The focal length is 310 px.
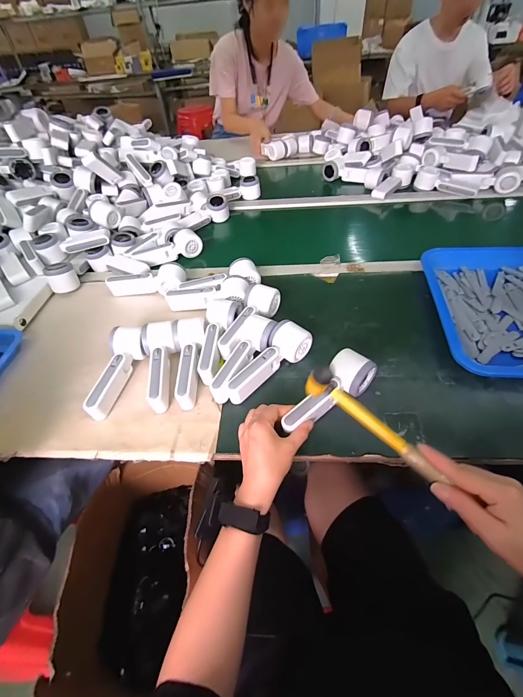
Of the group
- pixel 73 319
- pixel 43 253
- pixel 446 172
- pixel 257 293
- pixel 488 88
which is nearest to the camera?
pixel 257 293

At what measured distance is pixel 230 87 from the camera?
4.538 feet

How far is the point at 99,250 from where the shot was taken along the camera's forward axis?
74.0 centimetres

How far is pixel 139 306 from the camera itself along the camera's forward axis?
2.159ft

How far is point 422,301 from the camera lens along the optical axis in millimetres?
588

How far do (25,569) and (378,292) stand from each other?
824mm

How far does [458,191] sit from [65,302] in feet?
3.443

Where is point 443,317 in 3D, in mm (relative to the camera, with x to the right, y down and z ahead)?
(308, -52, 524)

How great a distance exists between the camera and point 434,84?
1.496 meters

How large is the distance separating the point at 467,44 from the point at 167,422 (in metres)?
2.021

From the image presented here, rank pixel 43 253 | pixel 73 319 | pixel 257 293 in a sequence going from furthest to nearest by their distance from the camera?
pixel 43 253
pixel 73 319
pixel 257 293

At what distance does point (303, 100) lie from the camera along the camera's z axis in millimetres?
1495

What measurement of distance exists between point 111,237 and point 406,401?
2.458 feet

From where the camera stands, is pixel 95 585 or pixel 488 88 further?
pixel 488 88

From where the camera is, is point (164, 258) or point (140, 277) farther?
point (164, 258)

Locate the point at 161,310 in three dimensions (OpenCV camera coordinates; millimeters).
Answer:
(-208, -79, 643)

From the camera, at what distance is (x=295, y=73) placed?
4.570 ft

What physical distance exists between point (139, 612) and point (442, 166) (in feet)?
4.883

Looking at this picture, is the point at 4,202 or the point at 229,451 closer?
the point at 229,451

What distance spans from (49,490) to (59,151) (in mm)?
892

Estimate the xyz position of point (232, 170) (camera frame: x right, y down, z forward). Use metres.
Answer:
(-0.102, -0.631, 1.096)

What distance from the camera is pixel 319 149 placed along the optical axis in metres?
1.184

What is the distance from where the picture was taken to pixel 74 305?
2.222 ft
